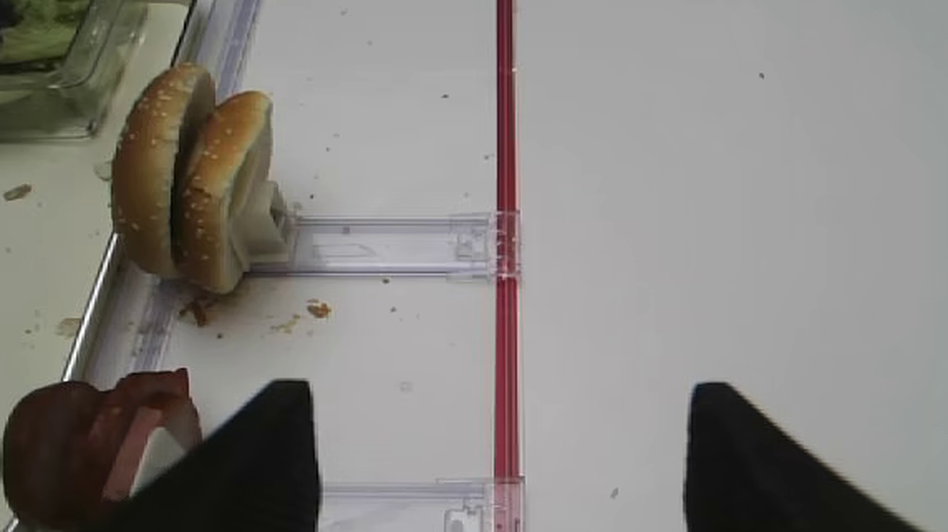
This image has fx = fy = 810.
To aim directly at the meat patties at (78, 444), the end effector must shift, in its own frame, down.
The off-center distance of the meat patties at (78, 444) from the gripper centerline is 15 cm left.
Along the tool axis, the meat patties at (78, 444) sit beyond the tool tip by 14 cm.
